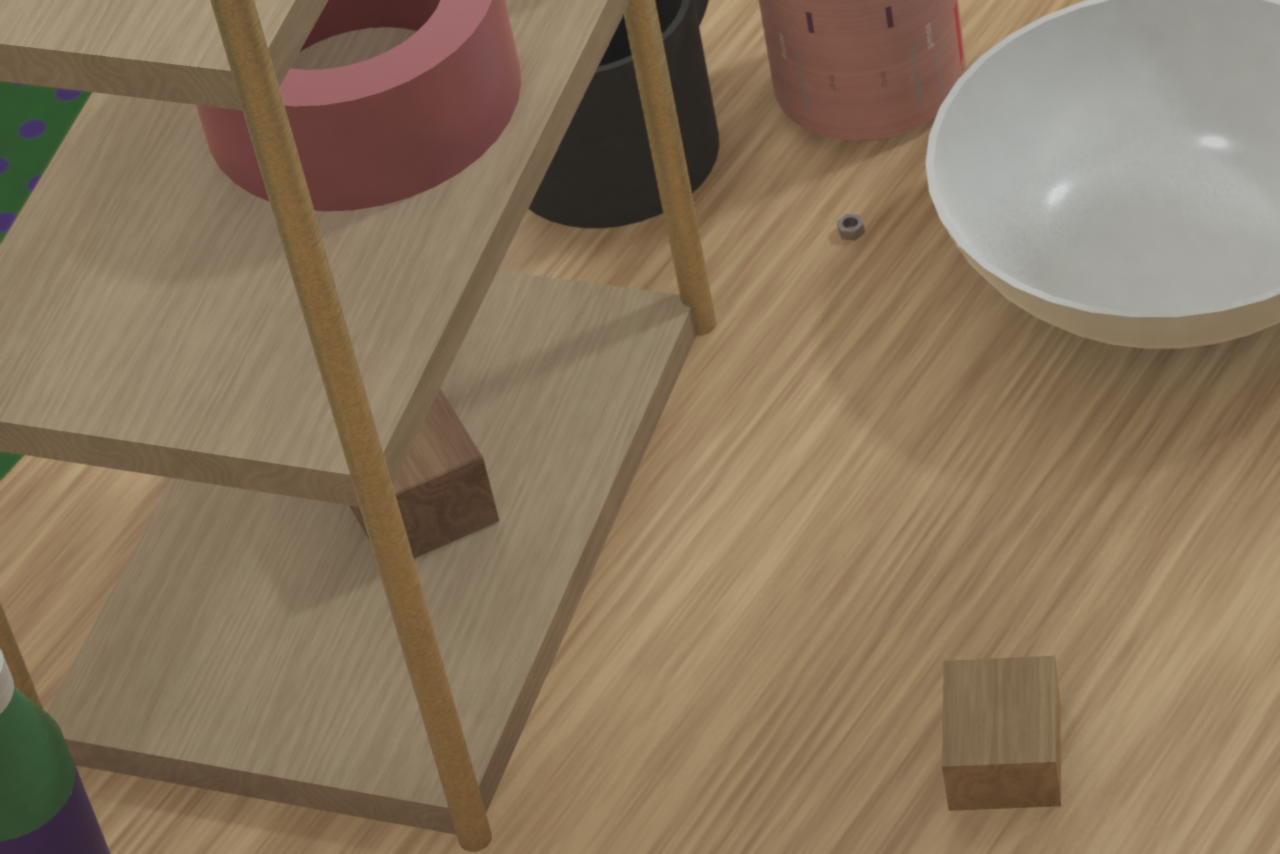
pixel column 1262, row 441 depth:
1.48 meters
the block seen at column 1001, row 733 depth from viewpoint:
1.37 meters
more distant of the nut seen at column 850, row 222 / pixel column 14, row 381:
the nut seen at column 850, row 222
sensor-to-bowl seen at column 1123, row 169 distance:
1.58 meters
